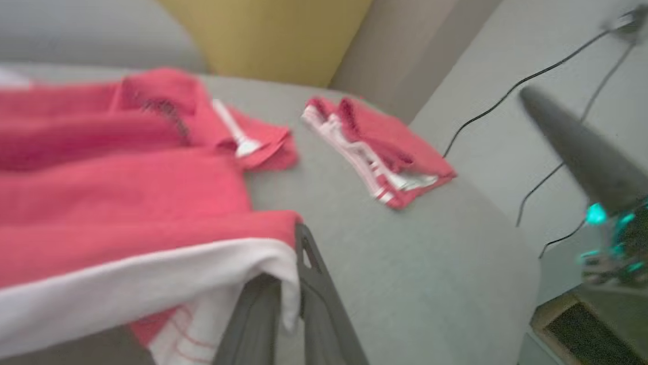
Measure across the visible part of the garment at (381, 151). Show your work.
Physical span ≈ 16.8 cm
Endpoints: (328, 100), (424, 193)
Span in pixels = sqrt((424 - 328)^2 + (193 - 100)^2) = 134 px
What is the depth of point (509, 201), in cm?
76.1
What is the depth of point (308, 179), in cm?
26.9
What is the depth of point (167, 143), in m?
0.190
